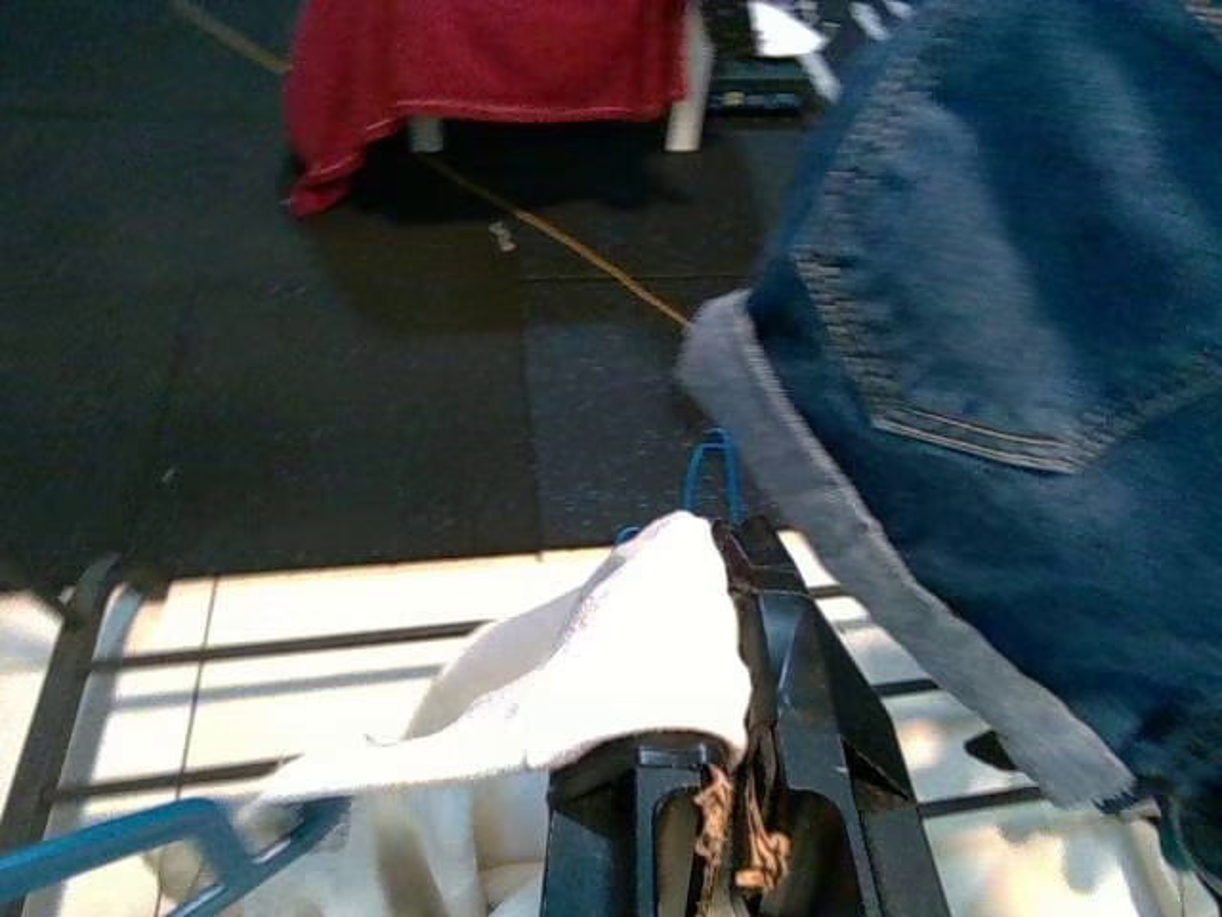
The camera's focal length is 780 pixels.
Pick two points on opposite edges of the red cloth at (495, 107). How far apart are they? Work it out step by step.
True span ≈ 57.6 cm
Opposite edges: (287, 107), (665, 107)
Span in pixels = 665 - 287 = 378 px
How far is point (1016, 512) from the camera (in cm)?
22.1
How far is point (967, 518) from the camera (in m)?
0.23
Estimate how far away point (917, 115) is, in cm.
20.4
